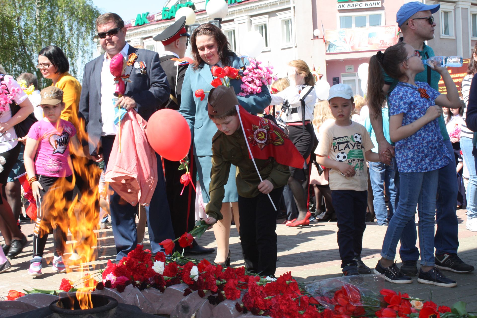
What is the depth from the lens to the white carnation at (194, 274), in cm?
365.8
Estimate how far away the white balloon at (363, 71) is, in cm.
1076.6
